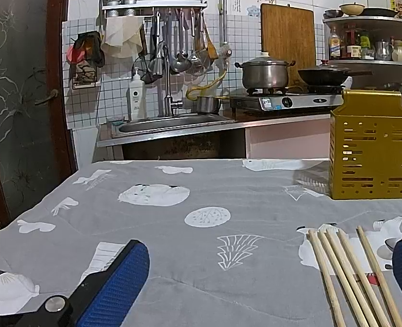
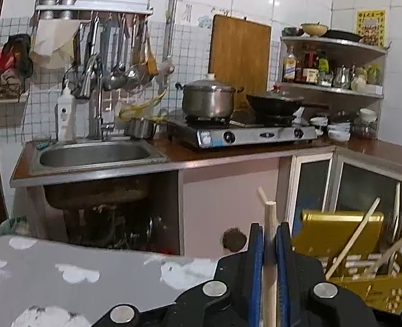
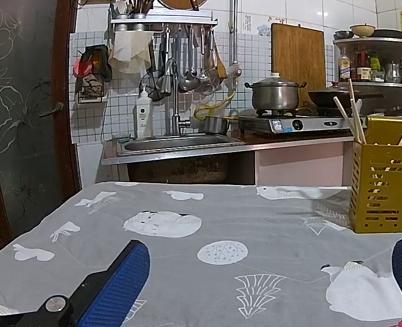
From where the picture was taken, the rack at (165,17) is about 148 cm away.
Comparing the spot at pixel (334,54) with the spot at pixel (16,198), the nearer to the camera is the spot at pixel (16,198).
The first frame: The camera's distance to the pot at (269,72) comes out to 143 cm.
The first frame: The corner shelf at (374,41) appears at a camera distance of 181 cm.
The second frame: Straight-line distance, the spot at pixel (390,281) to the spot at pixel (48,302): 45 cm.
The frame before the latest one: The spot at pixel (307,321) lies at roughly 6 cm from the camera.
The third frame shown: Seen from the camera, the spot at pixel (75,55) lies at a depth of 145 cm.
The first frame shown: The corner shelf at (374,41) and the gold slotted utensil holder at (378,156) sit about 197 cm from each other.
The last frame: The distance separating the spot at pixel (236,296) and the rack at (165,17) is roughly 154 cm.
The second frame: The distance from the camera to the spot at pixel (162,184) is 123 cm.
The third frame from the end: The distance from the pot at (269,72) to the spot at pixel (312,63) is 70 cm.
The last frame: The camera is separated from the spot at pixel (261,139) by 129 cm.
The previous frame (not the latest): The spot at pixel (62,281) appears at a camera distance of 41 cm.
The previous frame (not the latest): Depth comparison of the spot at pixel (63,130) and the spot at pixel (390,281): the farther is the spot at pixel (63,130).
